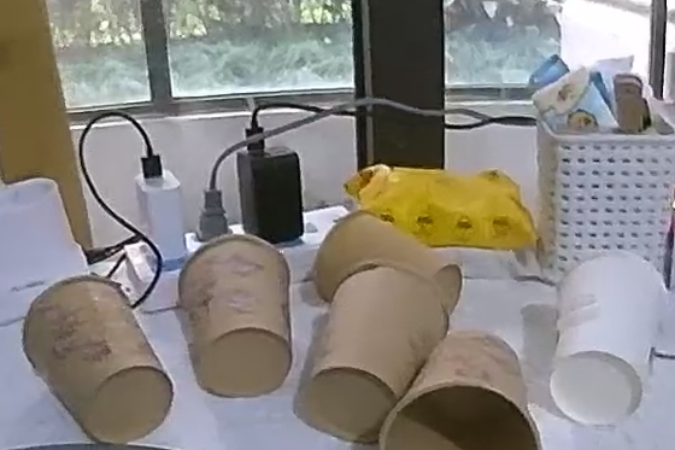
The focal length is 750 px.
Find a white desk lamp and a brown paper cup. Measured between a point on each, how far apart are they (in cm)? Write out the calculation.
White desk lamp: at (11, 233), depth ≈ 55.6 cm
Brown paper cup: at (84, 342), depth ≈ 39.4 cm
Offset in the image plane ≈ 11.3 cm
Depth offset = 55.6 - 39.4 = 16.2 cm
Straight-line distance = sqrt(offset in the image plane^2 + depth offset^2) = sqrt(11.3^2 + 16.2^2) = 19.8 cm
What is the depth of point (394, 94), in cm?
61.0
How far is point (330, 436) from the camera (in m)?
0.389
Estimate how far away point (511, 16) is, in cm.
208.8
